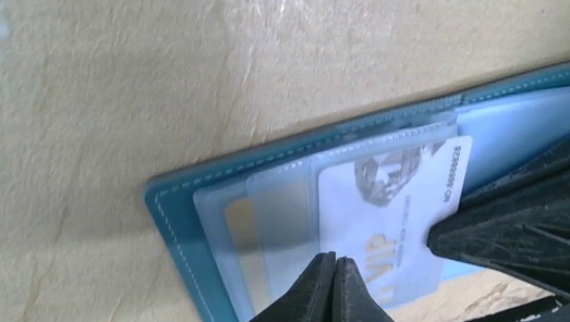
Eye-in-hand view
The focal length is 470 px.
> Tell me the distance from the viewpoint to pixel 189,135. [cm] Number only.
13.0
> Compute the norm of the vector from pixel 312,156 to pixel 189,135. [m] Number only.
0.035
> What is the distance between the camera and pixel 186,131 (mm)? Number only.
130
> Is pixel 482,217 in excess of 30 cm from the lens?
no
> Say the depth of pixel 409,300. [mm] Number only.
204
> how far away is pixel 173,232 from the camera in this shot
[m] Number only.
0.144
